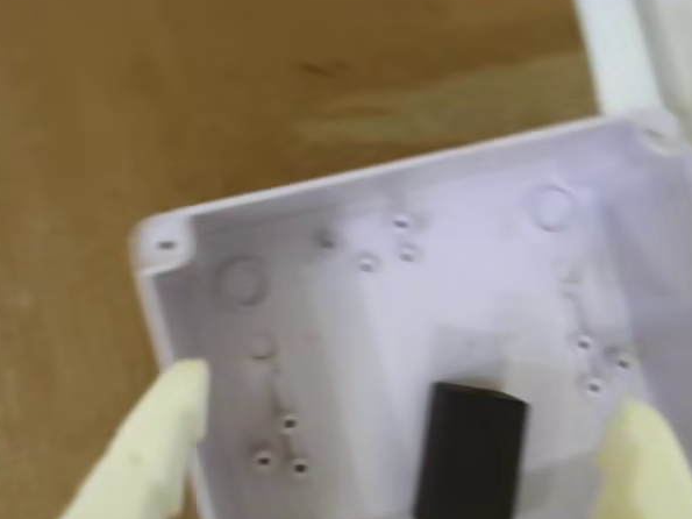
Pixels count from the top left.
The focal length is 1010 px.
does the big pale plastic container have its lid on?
no lid is on it, it's open at the top so you can see the inside.
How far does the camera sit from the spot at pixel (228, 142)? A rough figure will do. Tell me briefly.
241 millimetres.
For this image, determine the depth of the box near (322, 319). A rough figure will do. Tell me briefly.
The camera is 241 millimetres from the box near (322, 319).
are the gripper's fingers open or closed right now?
the gripper is open, with its two fingers spread wide apart.
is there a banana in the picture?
no, there isn't one
